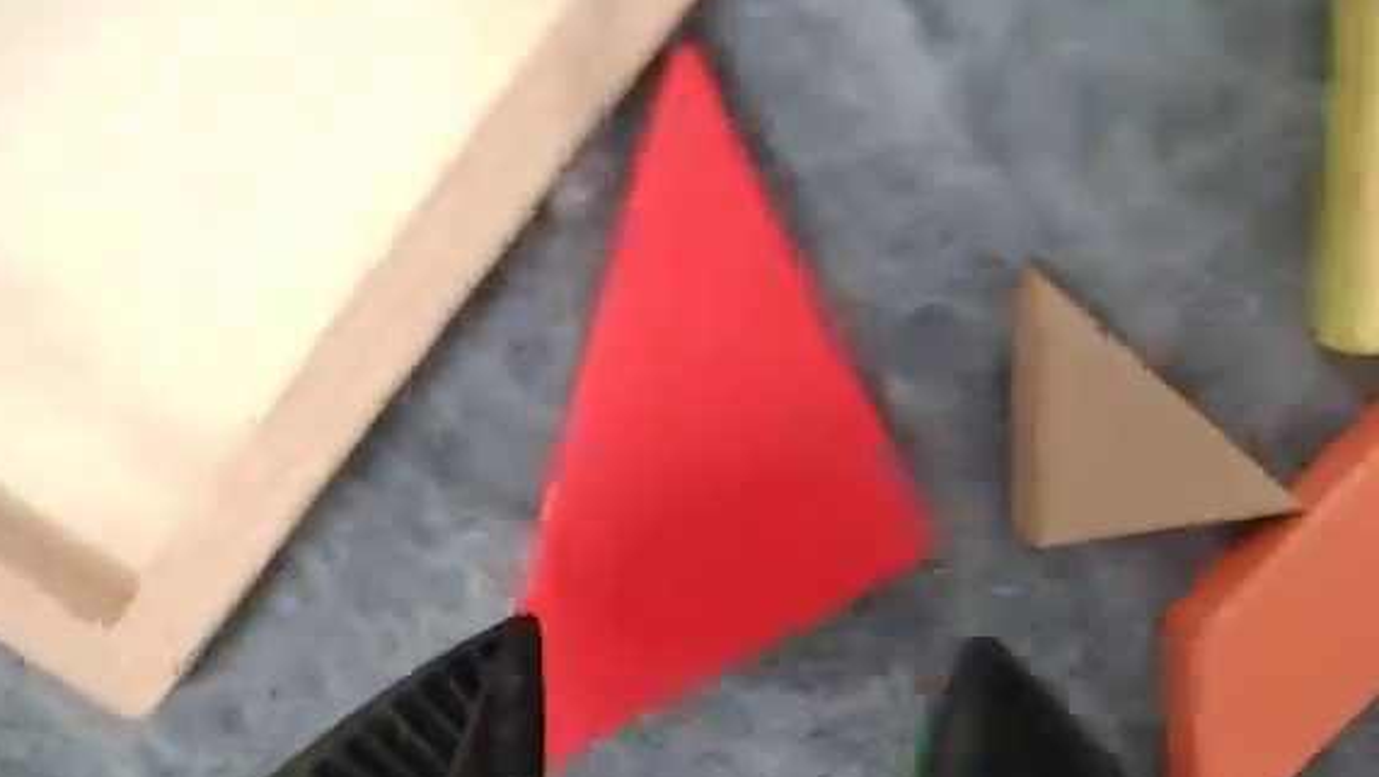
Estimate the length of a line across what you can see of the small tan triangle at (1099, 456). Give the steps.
Real size: about 2.5 cm
Endpoints: (1024, 540), (1166, 382)
Size in pixels = sqrt((1166 - 1024)^2 + (540 - 382)^2) = 212 px
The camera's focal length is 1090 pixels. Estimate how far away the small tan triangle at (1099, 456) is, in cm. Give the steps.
Distance from the camera = focal length * real size / size in pixels = 1090 * 2.5 / 212 = 12.9 cm
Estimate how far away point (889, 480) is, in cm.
13.6
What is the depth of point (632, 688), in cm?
14.2
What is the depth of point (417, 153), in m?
0.130
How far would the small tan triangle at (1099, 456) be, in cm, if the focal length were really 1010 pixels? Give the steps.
Distance from the camera = focal length * real size / size in pixels = 1010 * 2.5 / 212 = 11.9 cm
